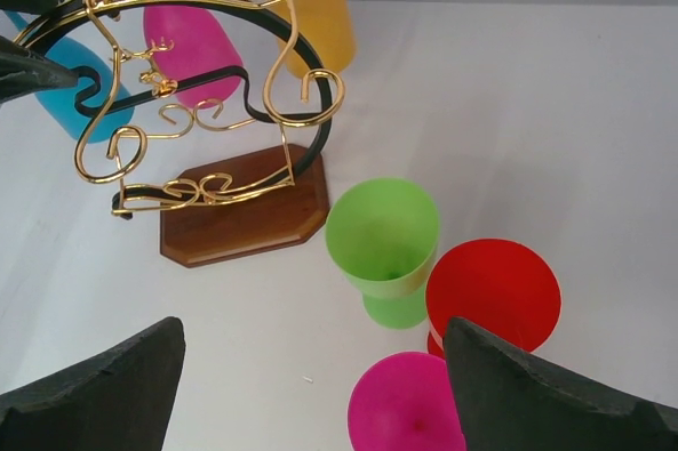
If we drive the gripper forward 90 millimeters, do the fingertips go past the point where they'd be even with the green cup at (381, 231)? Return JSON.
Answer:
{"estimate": false}
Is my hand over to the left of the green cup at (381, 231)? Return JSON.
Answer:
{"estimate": true}
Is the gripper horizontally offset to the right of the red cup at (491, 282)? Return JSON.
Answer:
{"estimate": false}
